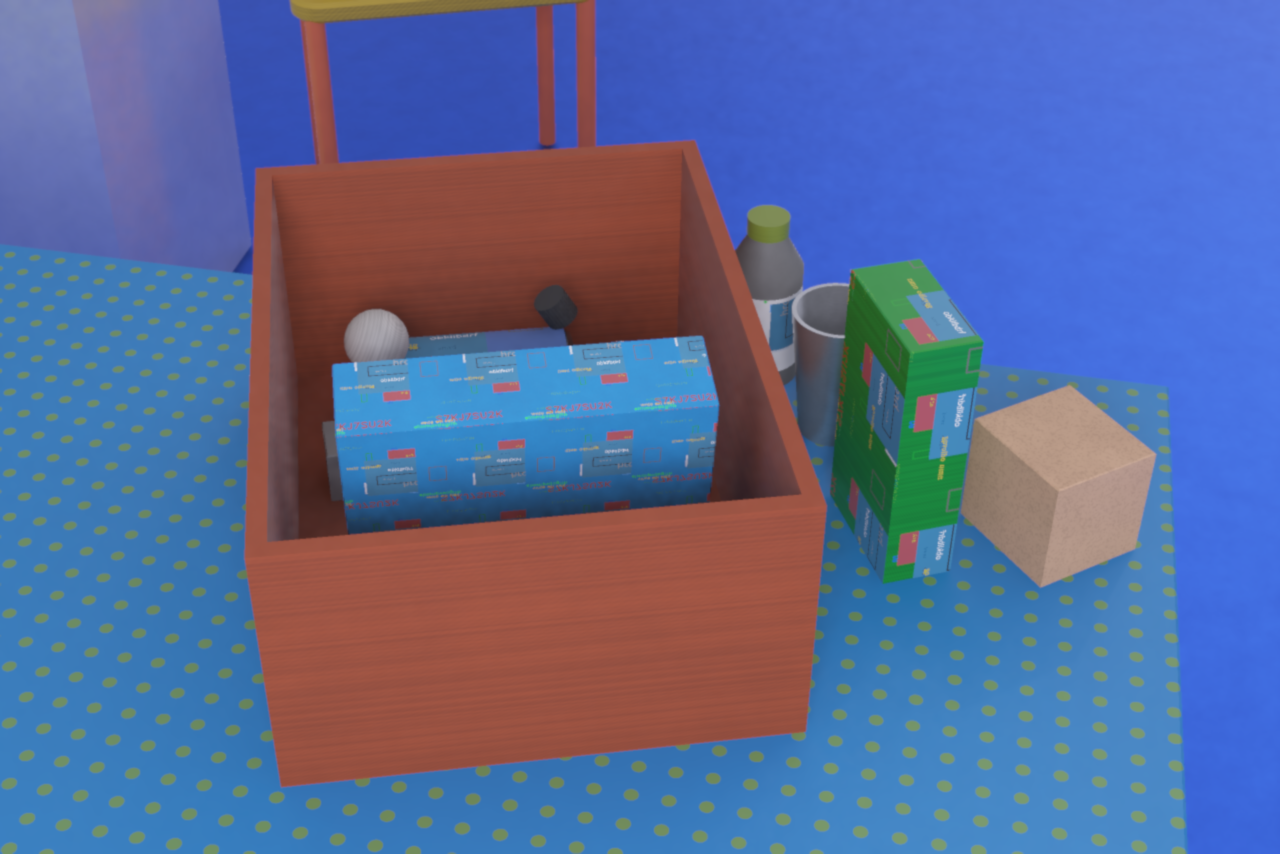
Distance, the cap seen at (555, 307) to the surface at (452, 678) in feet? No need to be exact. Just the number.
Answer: 1
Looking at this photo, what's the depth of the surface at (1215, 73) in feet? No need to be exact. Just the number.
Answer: 11
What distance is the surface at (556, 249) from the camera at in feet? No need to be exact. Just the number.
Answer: 4
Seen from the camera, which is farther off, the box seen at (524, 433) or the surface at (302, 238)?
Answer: surface at (302, 238)
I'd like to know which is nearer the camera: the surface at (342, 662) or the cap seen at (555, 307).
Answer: surface at (342, 662)
